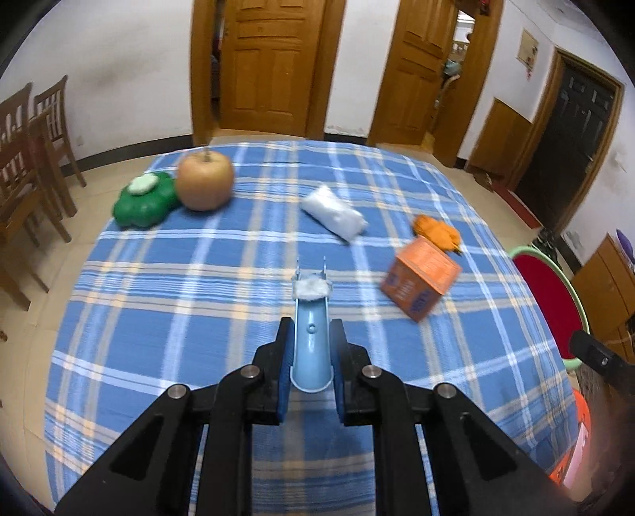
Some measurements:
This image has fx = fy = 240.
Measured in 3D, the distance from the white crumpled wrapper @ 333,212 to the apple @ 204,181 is 0.134 m.
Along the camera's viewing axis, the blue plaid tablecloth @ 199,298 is 0.180 m out.
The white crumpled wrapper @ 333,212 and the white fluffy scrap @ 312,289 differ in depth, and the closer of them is the white fluffy scrap.
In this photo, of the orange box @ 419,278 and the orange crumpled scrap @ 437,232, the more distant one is the orange crumpled scrap.
